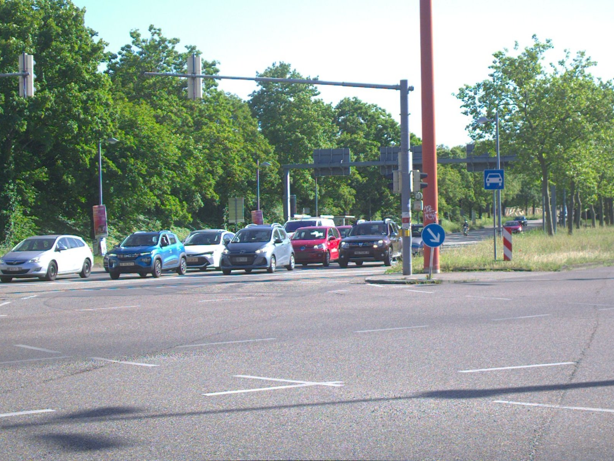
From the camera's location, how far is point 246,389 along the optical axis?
1156 centimetres

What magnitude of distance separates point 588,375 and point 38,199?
189ft

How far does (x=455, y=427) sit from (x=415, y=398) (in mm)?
1567

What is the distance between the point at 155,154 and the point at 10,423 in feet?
196

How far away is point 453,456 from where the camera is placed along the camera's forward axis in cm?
829

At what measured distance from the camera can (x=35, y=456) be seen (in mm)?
8451

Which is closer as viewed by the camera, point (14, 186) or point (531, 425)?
point (531, 425)

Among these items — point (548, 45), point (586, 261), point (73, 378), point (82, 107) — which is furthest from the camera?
point (548, 45)

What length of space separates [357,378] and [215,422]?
3.02 meters

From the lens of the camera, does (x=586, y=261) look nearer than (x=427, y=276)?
No

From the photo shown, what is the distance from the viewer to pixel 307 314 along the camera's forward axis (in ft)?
68.6

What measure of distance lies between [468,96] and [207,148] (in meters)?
14.7

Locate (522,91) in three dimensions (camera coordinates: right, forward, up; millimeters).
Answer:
(11758, 71757, 7530)

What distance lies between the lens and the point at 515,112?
73.7 metres

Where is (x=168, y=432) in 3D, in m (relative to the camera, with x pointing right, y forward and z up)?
(-0.97, 9.21, -1.40)

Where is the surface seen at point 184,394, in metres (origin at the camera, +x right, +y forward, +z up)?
(-1.04, 11.16, -1.38)

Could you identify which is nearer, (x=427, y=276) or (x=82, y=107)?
(x=427, y=276)

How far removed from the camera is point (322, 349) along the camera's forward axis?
15.2 meters

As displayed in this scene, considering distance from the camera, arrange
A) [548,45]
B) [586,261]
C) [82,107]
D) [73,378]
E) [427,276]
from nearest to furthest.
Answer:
[73,378]
[427,276]
[586,261]
[82,107]
[548,45]

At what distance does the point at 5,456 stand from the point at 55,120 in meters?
60.2

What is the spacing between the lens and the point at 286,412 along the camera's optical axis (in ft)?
33.5

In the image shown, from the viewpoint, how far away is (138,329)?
18389 millimetres

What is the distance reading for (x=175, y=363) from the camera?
44.9ft
